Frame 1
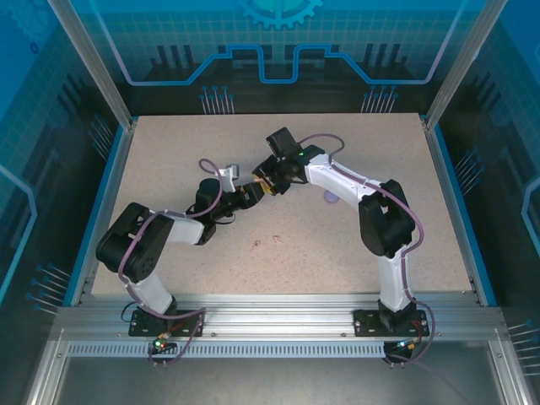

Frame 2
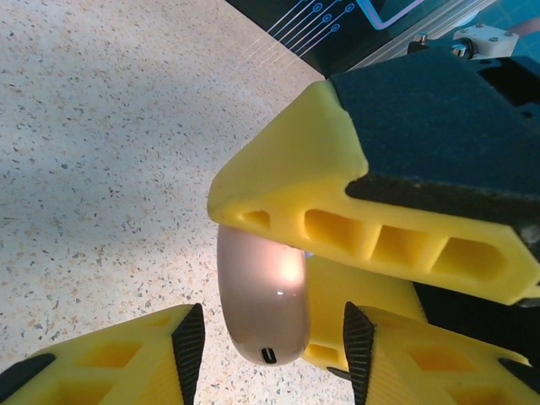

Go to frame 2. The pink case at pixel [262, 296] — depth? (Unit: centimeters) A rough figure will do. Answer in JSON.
{"answer_cm": 7}
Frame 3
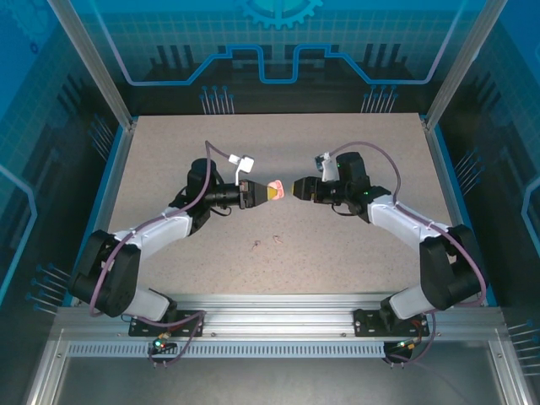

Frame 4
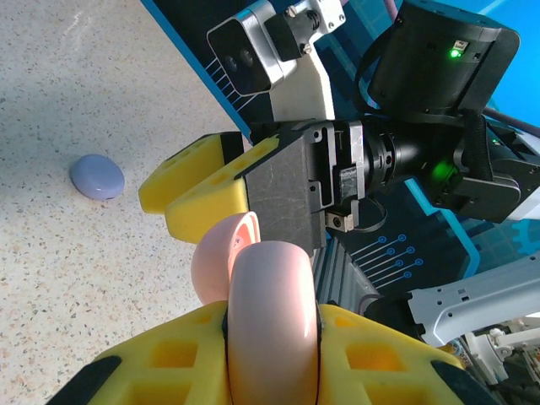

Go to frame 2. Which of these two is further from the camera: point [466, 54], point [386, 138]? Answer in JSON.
{"answer": "point [466, 54]"}
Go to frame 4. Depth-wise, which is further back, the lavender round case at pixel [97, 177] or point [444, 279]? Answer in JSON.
{"answer": "point [444, 279]"}
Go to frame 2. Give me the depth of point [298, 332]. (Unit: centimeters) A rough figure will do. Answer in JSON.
{"answer_cm": 8}
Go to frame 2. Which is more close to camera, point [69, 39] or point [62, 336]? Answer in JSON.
{"answer": "point [62, 336]"}
